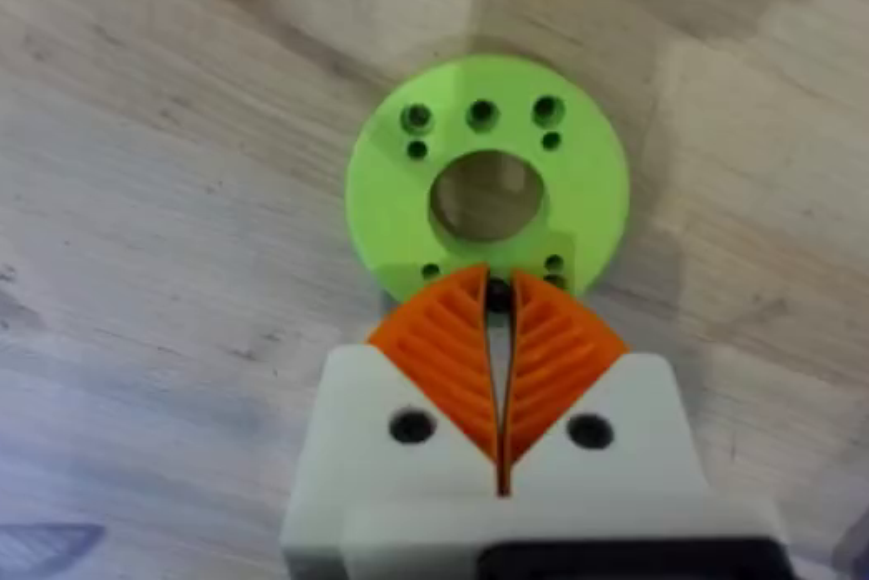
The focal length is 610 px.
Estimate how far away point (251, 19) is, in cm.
18.4
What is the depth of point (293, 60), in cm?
19.0
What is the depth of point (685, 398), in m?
0.25
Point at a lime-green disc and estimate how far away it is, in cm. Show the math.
Location: (489, 103)
Endpoints: (347, 181), (627, 170)
Size in the image = sqrt((627 - 347)^2 + (181 - 170)^2) = 280 px
Physical size: about 9.2 cm
Depth = focal length * physical size / size in the image = 610 * 9.2 / 280 = 20.0 cm
